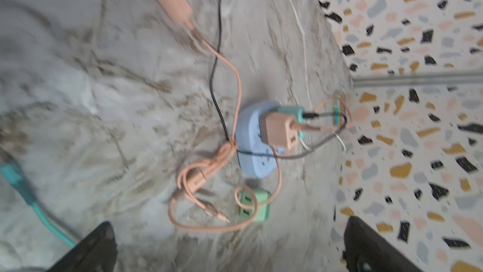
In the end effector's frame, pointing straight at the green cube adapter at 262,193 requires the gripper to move down.
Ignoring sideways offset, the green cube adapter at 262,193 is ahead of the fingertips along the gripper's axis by 186 mm.
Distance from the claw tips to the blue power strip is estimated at 237 mm.
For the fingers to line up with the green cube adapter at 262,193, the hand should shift 55 mm right.
